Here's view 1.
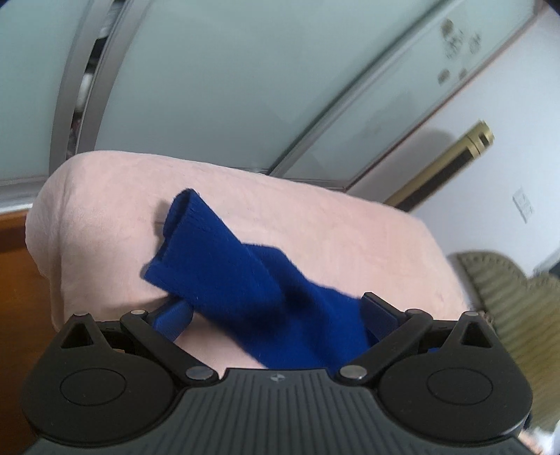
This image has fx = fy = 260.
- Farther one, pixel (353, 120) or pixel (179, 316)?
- pixel (353, 120)
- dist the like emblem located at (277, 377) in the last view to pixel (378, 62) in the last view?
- around 36 inches
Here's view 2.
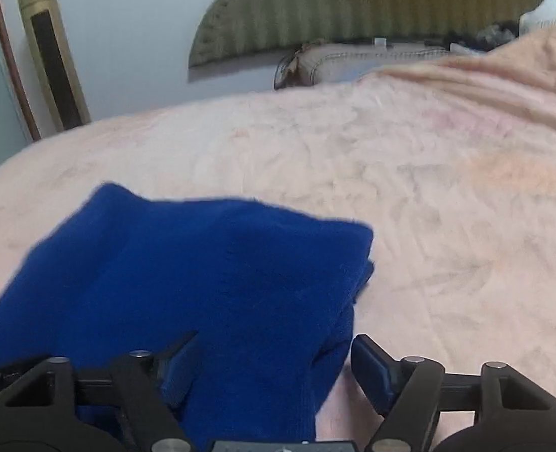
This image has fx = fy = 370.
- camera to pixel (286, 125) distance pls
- around 18 inches
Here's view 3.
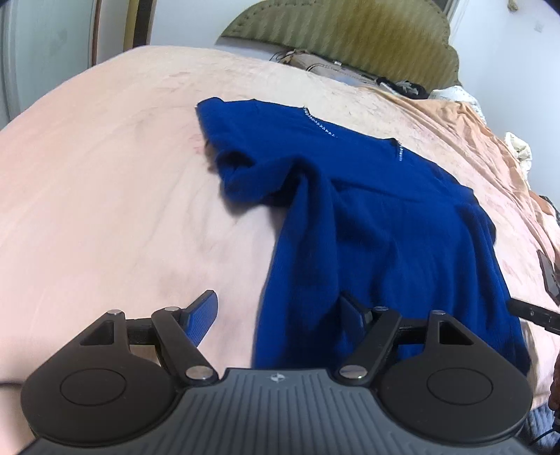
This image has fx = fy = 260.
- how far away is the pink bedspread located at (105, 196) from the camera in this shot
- around 7 inches
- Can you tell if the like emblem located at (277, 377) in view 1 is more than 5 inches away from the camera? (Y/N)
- N
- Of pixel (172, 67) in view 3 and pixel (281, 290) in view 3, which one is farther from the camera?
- pixel (172, 67) in view 3
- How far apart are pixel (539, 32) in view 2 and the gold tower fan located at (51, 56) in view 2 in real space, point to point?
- around 53 inches
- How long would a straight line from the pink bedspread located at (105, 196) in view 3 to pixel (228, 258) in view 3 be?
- around 4 inches
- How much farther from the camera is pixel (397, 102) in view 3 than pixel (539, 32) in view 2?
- 8 inches
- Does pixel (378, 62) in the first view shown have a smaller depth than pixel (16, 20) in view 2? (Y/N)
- Y
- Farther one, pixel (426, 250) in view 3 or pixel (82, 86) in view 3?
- pixel (82, 86) in view 3
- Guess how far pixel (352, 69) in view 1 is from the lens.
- around 28 inches
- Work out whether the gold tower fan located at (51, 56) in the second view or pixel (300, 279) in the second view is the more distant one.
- the gold tower fan located at (51, 56) in the second view
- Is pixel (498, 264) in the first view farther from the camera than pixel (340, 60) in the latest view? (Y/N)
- N
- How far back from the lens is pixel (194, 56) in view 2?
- around 49 inches
